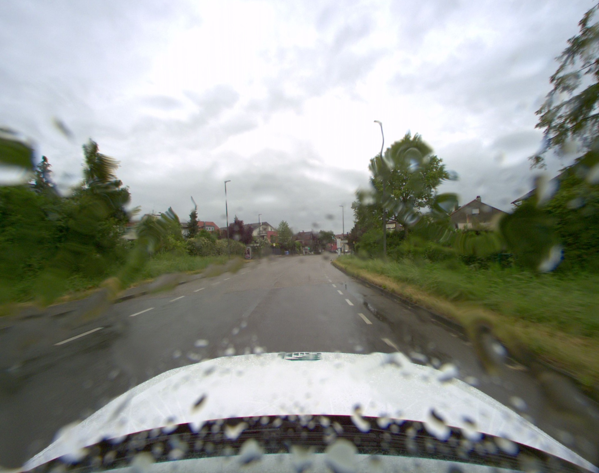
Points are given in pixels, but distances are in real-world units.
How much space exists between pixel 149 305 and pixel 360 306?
19.7 feet

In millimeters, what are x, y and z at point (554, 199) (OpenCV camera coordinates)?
(7605, -1067, 8332)

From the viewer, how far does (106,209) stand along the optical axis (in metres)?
13.4

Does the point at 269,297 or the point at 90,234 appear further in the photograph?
the point at 90,234

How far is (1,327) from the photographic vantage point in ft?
16.6

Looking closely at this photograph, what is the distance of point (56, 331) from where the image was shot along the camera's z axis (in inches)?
204

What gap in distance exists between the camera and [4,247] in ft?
28.3

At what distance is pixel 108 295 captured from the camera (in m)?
9.06

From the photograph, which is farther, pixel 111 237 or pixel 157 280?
pixel 157 280

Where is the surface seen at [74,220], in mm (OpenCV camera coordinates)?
(-10182, -686, 12185)

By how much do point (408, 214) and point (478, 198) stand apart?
26.4 meters

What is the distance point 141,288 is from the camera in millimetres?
10803

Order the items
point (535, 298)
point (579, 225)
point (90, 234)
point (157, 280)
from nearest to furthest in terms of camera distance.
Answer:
point (535, 298) < point (579, 225) < point (90, 234) < point (157, 280)

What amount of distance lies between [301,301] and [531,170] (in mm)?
9118

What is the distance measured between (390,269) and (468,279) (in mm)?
5991

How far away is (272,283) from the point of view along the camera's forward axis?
1293 centimetres

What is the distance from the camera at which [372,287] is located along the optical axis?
11197 mm

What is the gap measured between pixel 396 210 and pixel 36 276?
26001 millimetres

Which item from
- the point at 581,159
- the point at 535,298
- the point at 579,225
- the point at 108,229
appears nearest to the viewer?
the point at 535,298

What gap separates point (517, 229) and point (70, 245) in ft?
57.5

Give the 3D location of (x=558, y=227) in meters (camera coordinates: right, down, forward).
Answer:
(7.63, -0.26, 8.17)

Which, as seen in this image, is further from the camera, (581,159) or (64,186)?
(64,186)

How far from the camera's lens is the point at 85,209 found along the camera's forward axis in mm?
12468
